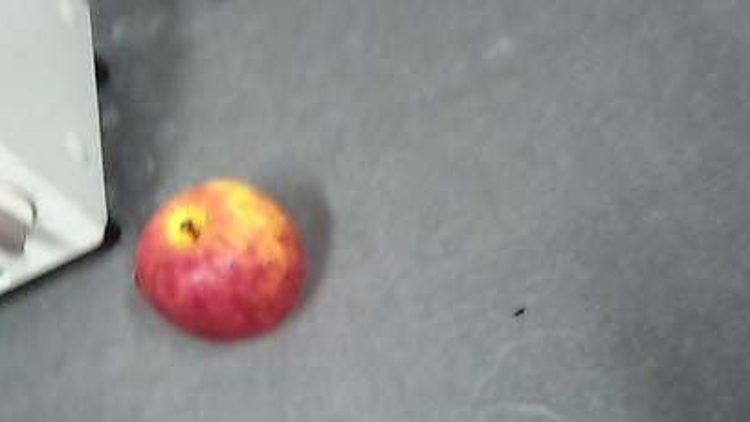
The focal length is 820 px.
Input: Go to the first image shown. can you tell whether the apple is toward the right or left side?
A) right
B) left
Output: B
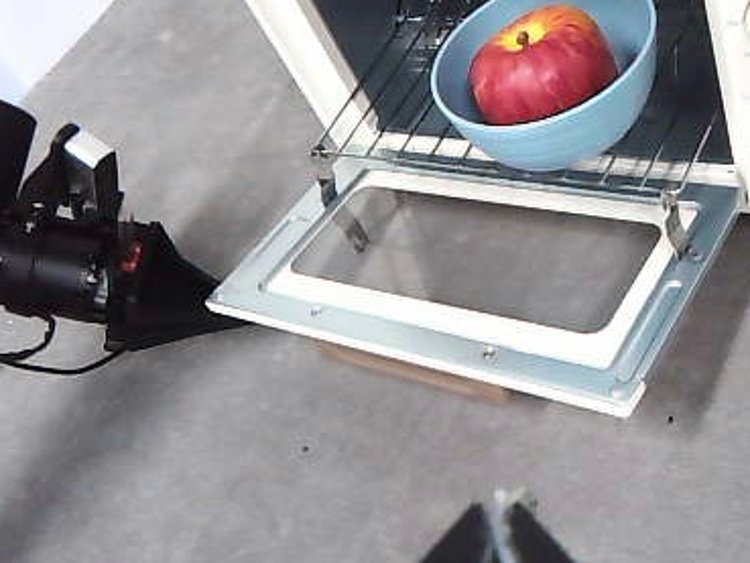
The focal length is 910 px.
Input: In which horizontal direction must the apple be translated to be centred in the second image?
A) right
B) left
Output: B
